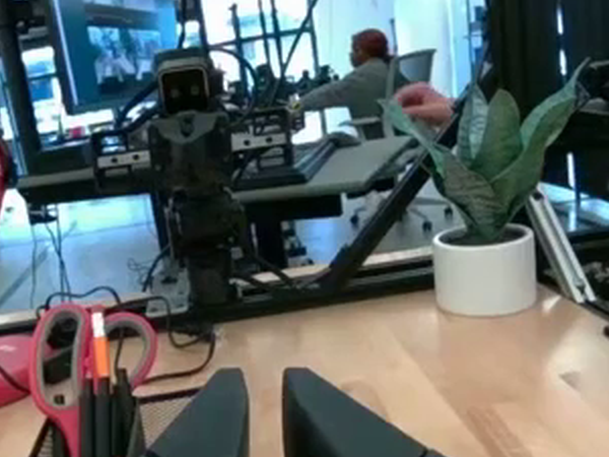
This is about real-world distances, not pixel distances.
From the point at 465,390 to the point at 467,131 it is 28 cm.
Straight-line distance, the point at 193,110 to the point at 210,338: 24 cm.
The point at 585,29 lies at a distance from the point at 291,332 of about 349 cm.
From the lens, the point at 193,110 is about 62 cm away.
The estimated depth of the point at 585,29 from the camera is 369 cm.
